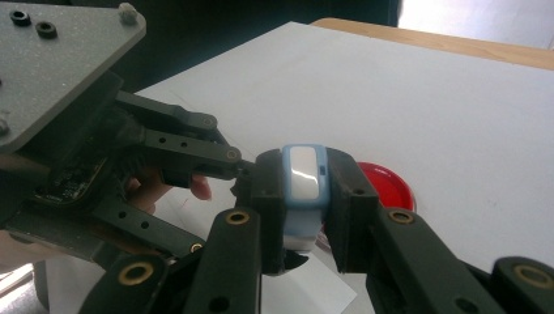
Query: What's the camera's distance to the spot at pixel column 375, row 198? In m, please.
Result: approximately 0.073 m
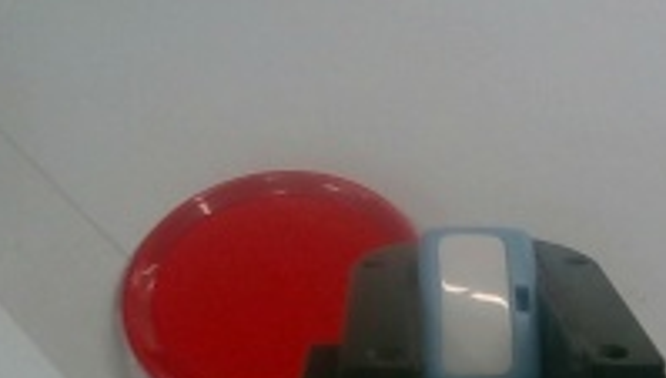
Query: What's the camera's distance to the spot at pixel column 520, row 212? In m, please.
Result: approximately 0.211 m
